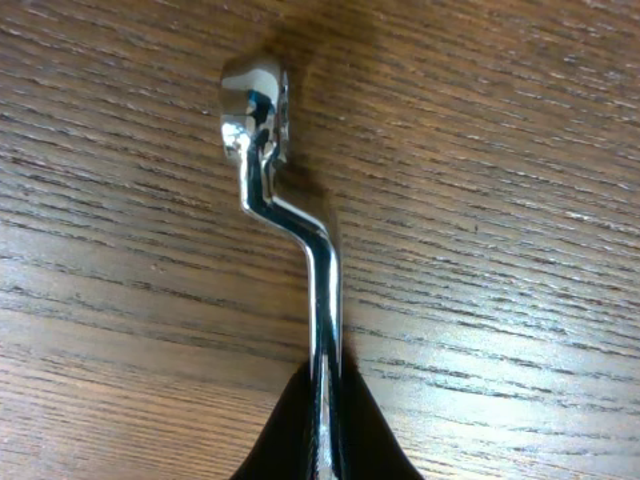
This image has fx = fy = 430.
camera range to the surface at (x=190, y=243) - 8.1 centimetres
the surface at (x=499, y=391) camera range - 9.5 centimetres
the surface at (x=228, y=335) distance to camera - 8.9 centimetres
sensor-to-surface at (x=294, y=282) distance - 8.4 centimetres
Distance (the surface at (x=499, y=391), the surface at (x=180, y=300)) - 7.2 centimetres
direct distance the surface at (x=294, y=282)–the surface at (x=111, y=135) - 4.1 centimetres
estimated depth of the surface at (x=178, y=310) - 8.7 centimetres
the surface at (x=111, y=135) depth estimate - 7.2 centimetres
